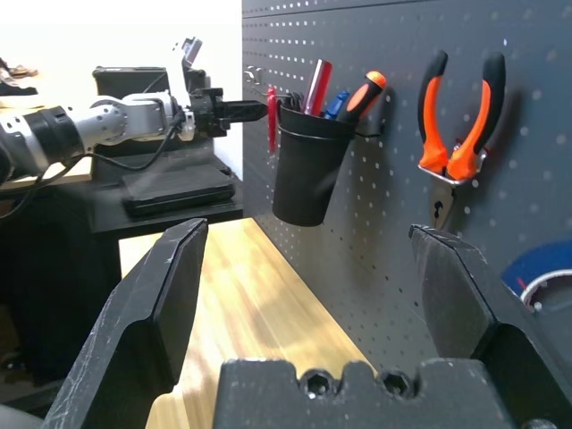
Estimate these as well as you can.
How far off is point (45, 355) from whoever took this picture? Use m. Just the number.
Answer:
0.984
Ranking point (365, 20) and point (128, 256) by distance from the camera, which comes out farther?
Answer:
point (128, 256)
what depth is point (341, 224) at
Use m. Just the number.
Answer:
0.487
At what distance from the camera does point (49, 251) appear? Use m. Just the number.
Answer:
0.908
